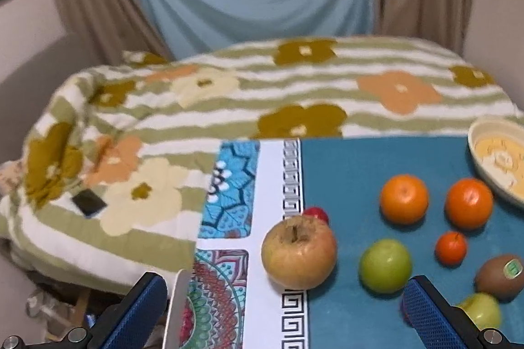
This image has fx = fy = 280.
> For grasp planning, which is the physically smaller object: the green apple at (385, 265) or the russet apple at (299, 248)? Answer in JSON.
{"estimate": "green apple"}
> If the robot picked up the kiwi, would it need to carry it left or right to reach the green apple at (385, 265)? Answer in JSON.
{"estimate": "left"}
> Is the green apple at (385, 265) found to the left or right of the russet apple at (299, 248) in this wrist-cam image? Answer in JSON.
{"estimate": "right"}
